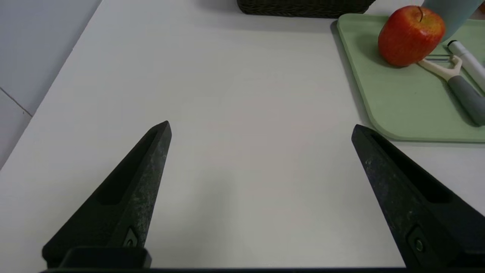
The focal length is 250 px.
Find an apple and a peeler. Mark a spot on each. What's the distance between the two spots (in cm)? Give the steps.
Apple: pixel (411, 34), depth ≈ 32.7 cm
Peeler: pixel (472, 101), depth ≈ 31.9 cm
Offset across the image ≈ 11.8 cm
Depth offset = 32.7 - 31.9 = 0.8 cm
Distance = √(offset across the image² + depth offset²) = √(11.8² + 0.8²) = 11.8 cm
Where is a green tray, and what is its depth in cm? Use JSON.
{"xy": [415, 111], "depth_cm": 32.4}
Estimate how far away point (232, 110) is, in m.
0.31
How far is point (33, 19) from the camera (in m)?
0.29
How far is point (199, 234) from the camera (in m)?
0.23
